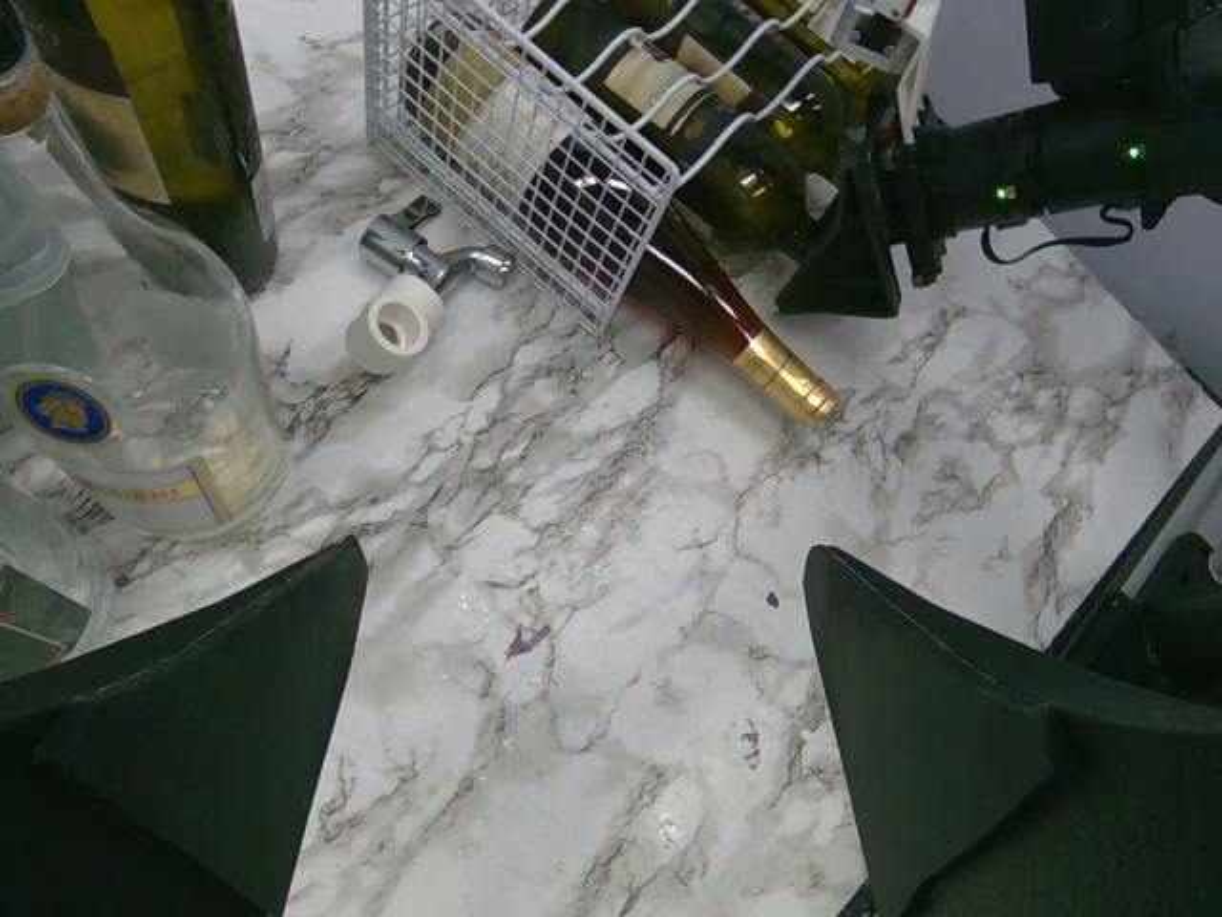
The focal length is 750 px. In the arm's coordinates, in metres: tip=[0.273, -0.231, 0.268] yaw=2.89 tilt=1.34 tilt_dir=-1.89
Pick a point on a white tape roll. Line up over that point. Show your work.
White tape roll: pixel (396, 323)
Going straight down, the gripper lands at: (468, 723)
Error right in the picture ≈ -0.058 m
Error up in the picture ≈ 0.195 m
Picture right, in the arm's axes = (cos(yaw), sin(yaw)) = (cos(2.89), sin(2.89)) = (-0.969, 0.249)
Picture up, in the arm's axes = (-sin(yaw), cos(yaw)) = (-0.249, -0.969)
Move = error right × picture right + error up × picture up = -0.058 × (-0.969, 0.249) + 0.195 × (-0.249, -0.969) = (0.008, -0.203) m
New position = tip + move = (0.273, -0.231) + (0.008, -0.203) = (0.281, -0.434) m
Length of the move = √(0.008² + (-0.203)²) = 0.203 m
Lined up to begin with (within 0.02 m)? 0.203 ≥ 0.02, so no
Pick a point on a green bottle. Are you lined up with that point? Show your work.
Green bottle: pixel (745, 199)
Going straight down, the gripper lands at: (468, 723)
Error right in the picture ≈ 0.141 m
Error up in the picture ≈ 0.310 m
Picture right, in the arm's axes = (cos(yaw), sin(yaw)) = (cos(2.89), sin(2.89)) = (-0.969, 0.249)
Picture up, in the arm's axes = (-sin(yaw), cos(yaw)) = (-0.249, -0.969)
Move = error right × picture right + error up × picture up = 0.141 × (-0.969, 0.249) + 0.310 × (-0.249, -0.969) = (-0.214, -0.265) m
New position = tip + move = (0.273, -0.231) + (-0.214, -0.265) = (0.059, -0.496) m
Length of the move = √((-0.214)² + (-0.265)²) = 0.341 m
Lined up (within 0.02 m)? 0.341 ≥ 0.02, so no
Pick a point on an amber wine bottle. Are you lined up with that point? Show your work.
Amber wine bottle: pixel (149, 85)
Going straight down, the gripper lands at: (468, 723)
Error right in the picture ≈ -0.155 m
Error up in the picture ≈ 0.212 m
Picture right, in the arm's axes = (cos(yaw), sin(yaw)) = (cos(2.89), sin(2.89)) = (-0.969, 0.249)
Picture up, in the arm's axes = (-sin(yaw), cos(yaw)) = (-0.249, -0.969)
Move = error right × picture right + error up × picture up = -0.155 × (-0.969, 0.249) + 0.212 × (-0.249, -0.969) = (0.097, -0.244) m
New position = tip + move = (0.273, -0.231) + (0.097, -0.244) = (0.370, -0.475) m
Length of the move = √(0.097² + (-0.244)²) = 0.263 m
Lined up (within 0.02 m)? 0.263 ≥ 0.02, so no
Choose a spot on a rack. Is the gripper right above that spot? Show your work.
Rack: pixel (478, 134)
Going straight down, the gripper lands at: (468, 723)
Error right in the picture ≈ -0.027 m
Error up in the picture ≈ 0.313 m
Picture right, in the arm's axes = (cos(yaw), sin(yaw)) = (cos(2.89), sin(2.89)) = (-0.969, 0.249)
Picture up, in the arm's axes = (-sin(yaw), cos(yaw)) = (-0.249, -0.969)
Move = error right × picture right + error up × picture up = -0.027 × (-0.969, 0.249) + 0.313 × (-0.249, -0.969) = (-0.052, -0.310) m
New position = tip + move = (0.273, -0.231) + (-0.052, -0.310) = (0.221, -0.541) m
Length of the move = √((-0.052)² + (-0.310)²) = 0.314 m
Lined up (within 0.02 m)? 0.314 ≥ 0.02, so no
